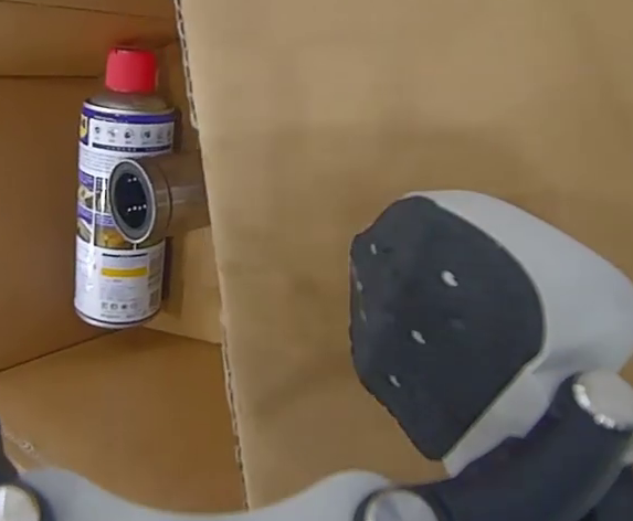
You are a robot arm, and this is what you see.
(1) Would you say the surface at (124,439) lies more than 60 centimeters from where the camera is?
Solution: No.
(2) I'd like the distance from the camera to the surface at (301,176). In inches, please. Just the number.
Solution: 4.9
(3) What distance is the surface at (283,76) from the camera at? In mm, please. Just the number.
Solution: 118
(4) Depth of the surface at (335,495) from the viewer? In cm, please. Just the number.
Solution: 6.8
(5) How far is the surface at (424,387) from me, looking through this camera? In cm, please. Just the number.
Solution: 9.4
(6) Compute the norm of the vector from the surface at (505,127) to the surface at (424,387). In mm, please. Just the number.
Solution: 55
